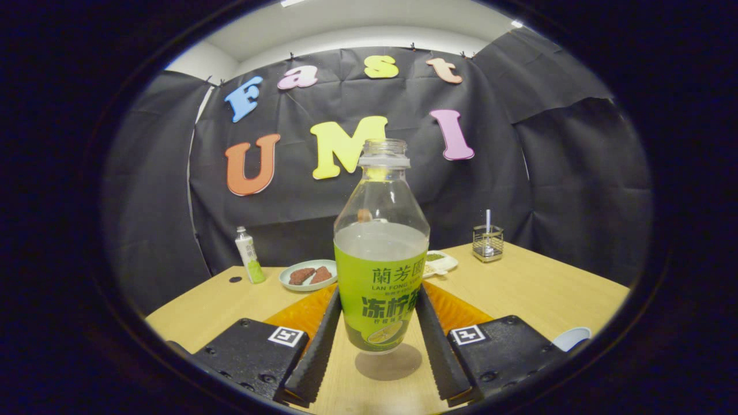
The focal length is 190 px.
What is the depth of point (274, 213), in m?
0.669
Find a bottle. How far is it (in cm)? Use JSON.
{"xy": [380, 226], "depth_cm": 10.6}
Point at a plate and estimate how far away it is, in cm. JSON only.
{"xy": [319, 263], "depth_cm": 59.5}
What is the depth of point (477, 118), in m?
0.691
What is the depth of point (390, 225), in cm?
10.6
